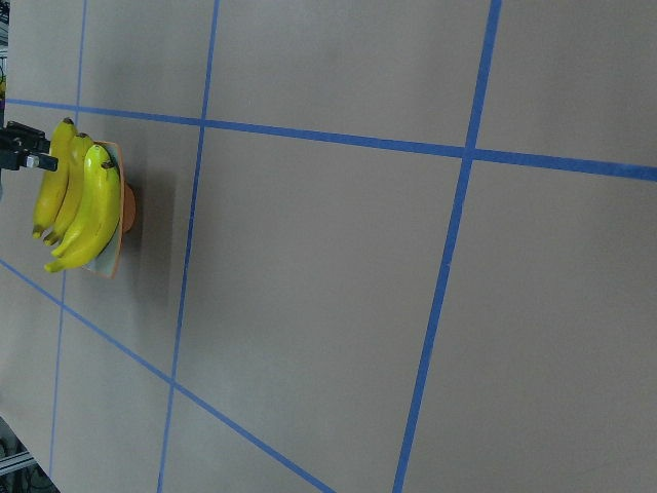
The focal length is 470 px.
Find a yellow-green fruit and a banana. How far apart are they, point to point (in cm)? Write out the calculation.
Yellow-green fruit: at (101, 194), depth ≈ 72.8 cm
Banana: at (55, 180), depth ≈ 74.9 cm
Gap in the image plane ≈ 8.6 cm
Depth gap = 74.9 - 72.8 = 2.1 cm
Distance = sqrt(gap in the image plane^2 + depth gap^2) = sqrt(8.6^2 + 2.1^2) = 8.9 cm
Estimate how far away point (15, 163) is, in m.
0.700
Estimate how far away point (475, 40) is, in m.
0.427
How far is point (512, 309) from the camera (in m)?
0.414
